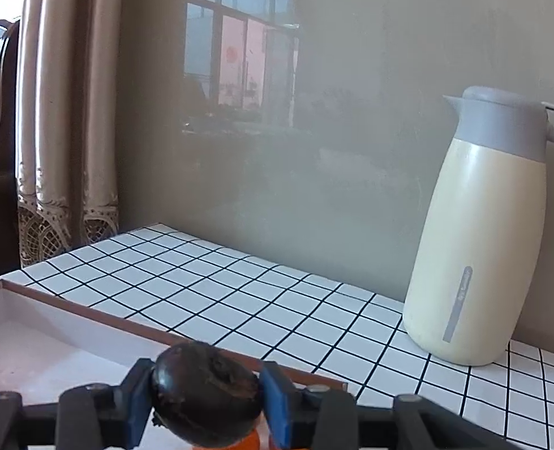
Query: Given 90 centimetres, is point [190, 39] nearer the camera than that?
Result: yes
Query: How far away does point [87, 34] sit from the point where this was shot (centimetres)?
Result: 60.0 centimetres
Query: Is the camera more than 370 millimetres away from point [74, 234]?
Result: yes
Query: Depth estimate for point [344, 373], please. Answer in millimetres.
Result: 369 millimetres
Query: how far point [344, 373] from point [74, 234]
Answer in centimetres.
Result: 54.2 centimetres
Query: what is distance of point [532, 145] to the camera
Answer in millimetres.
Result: 343 millimetres
